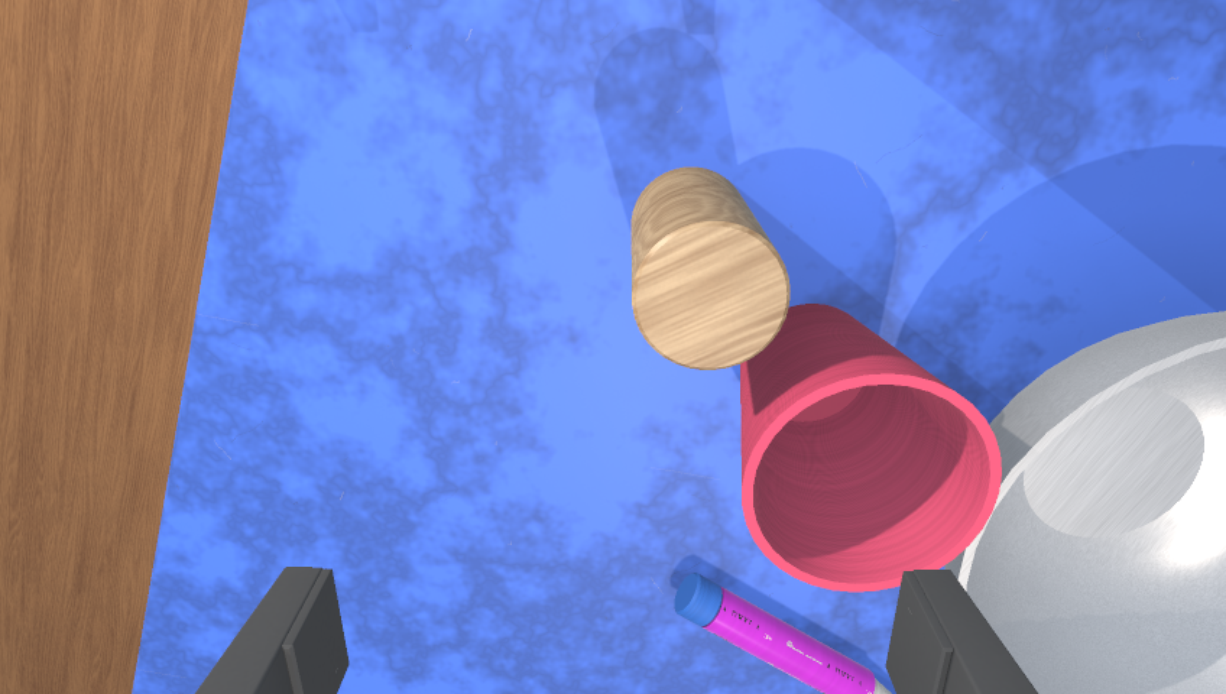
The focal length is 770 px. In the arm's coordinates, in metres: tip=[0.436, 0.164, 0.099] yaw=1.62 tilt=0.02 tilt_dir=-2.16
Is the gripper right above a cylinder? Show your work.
Cylinder: pixel (704, 272)
Spot straight below the gripper: (623, 285)
Error right in the image ≈ 0.020 m
Error up in the image ≈ 0.029 m
Image right, in the arm's axes = (cos(yaw), sin(yaw)) = (cos(1.62), sin(1.62)) = (-0.049, 0.999)
Image up, in the arm's axes = (-sin(yaw), cos(yaw)) = (-0.999, -0.049)
Move = error right × image right + error up × image up = 0.020 × (-0.049, 0.999) + 0.029 × (-0.999, -0.049) = (-0.030, 0.019) m
New position = tip + move = (0.436, 0.164) + (-0.030, 0.019) = (0.406, 0.183) m
Distance to move = √((-0.030)² + 0.019²) = 0.036 m
Lined up (within 0.02 m)? 0.036 ≥ 0.02, so no
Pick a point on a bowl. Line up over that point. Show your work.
Bowl: pixel (1113, 518)
Spot straight below the gripper: (623, 285)
Error right in the image ≈ 0.192 m
Error up in the image ≈ -0.093 m
Image right, in the arm's axes = (cos(yaw), sin(yaw)) = (cos(1.62), sin(1.62)) = (-0.049, 0.999)
Image up, in the arm's axes = (-sin(yaw), cos(yaw)) = (-0.999, -0.049)
Move = error right × image right + error up × image up = 0.192 × (-0.049, 0.999) + (-0.093) × (-0.999, -0.049) = (0.083, 0.196) m
New position = tip + move = (0.436, 0.164) + (0.083, 0.196) = (0.519, 0.360) m
Distance to move = √(0.083² + 0.196²) = 0.213 m
Lined up before moving (within 0.02 m)? 0.213 ≥ 0.02, so no
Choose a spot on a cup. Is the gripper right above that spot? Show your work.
Cup: pixel (858, 457)
Spot straight below the gripper: (623, 285)
Error right in the image ≈ 0.081 m
Error up in the image ≈ -0.051 m
Image right, in the arm's axes = (cos(yaw), sin(yaw)) = (cos(1.62), sin(1.62)) = (-0.049, 0.999)
Image up, in the arm's axes = (-sin(yaw), cos(yaw)) = (-0.999, -0.049)
Move = error right × image right + error up × image up = 0.081 × (-0.049, 0.999) + (-0.051) × (-0.999, -0.049) = (0.047, 0.083) m
New position = tip + move = (0.436, 0.164) + (0.047, 0.083) = (0.483, 0.247) m
Distance to move = √(0.047² + 0.083²) = 0.095 m
Lined up (within 0.02 m)? 0.095 ≥ 0.02, so no
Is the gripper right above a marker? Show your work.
Marker: pixel (771, 639)
Spot straight below the gripper: (623, 285)
Error right in the image ≈ 0.061 m
Error up in the image ≈ -0.144 m
Image right, in the arm's axes = (cos(yaw), sin(yaw)) = (cos(1.62), sin(1.62)) = (-0.049, 0.999)
Image up, in the arm's axes = (-sin(yaw), cos(yaw)) = (-0.999, -0.049)
Move = error right × image right + error up × image up = 0.061 × (-0.049, 0.999) + (-0.144) × (-0.999, -0.049) = (0.141, 0.068) m
New position = tip + move = (0.436, 0.164) + (0.141, 0.068) = (0.577, 0.232) m
Distance to move = √(0.141² + 0.068²) = 0.157 m
Lined up (within 0.02 m)? 0.157 ≥ 0.02, so no
